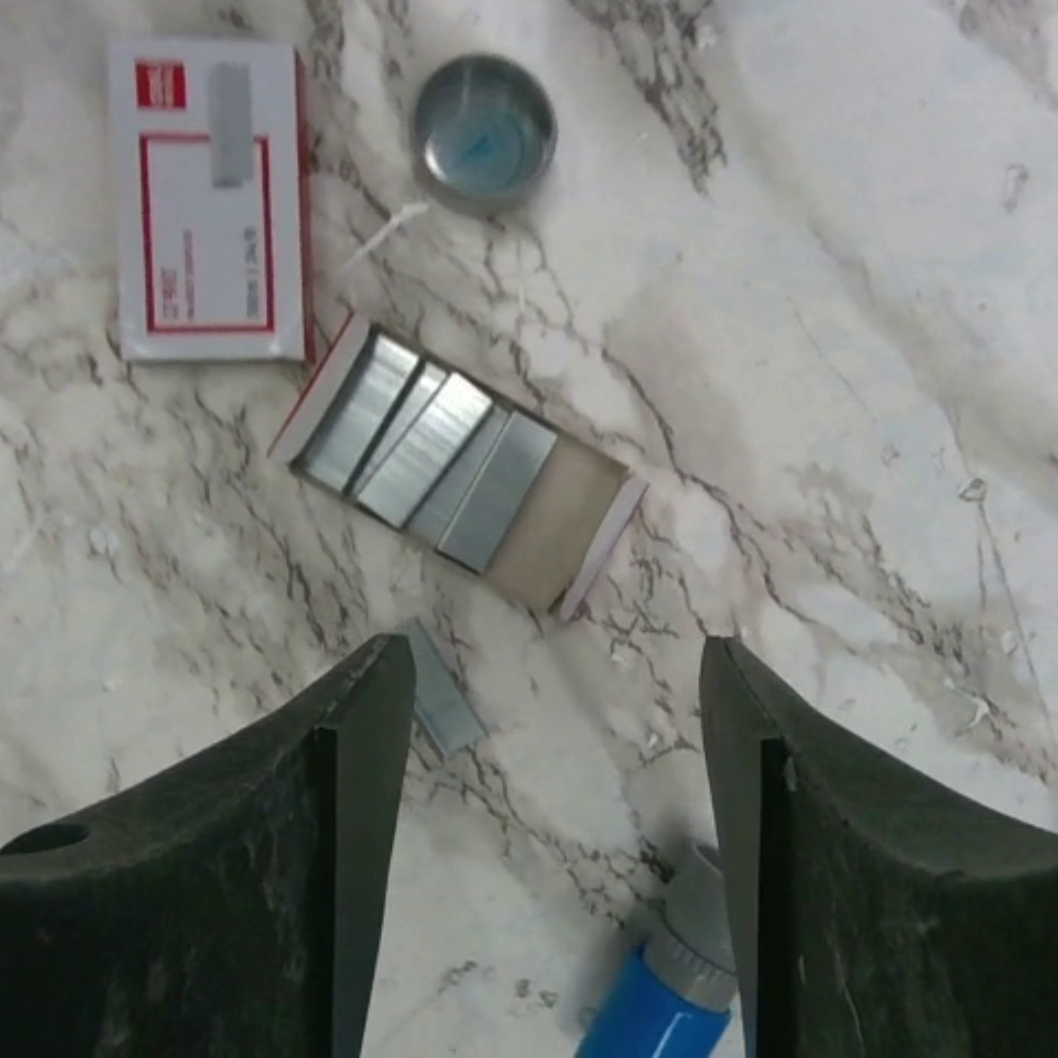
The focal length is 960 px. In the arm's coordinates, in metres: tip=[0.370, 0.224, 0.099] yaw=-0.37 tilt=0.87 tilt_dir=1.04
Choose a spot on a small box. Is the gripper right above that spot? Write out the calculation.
Small box: pixel (201, 93)
Spot straight below the gripper: (513, 608)
Offset right in the image ≈ -0.067 m
Offset up in the image ≈ 0.114 m
Image right, in the arm's axes = (cos(yaw), sin(yaw)) = (cos(-0.37), sin(-0.37)) = (0.932, -0.362)
Image up, in the arm's axes = (-sin(yaw), cos(yaw)) = (0.362, 0.932)
Move = offset right × image right + offset up × image up = -0.067 × (0.932, -0.362) + 0.114 × (0.362, 0.932) = (-0.021, 0.131) m
Goal = tip + move = (0.370, 0.224) + (-0.021, 0.131) = (0.349, 0.355) m
Distance to move = √((-0.021)² + 0.131²) = 0.133 m
Lined up (within 0.02 m)? 0.133 ≥ 0.02, so no
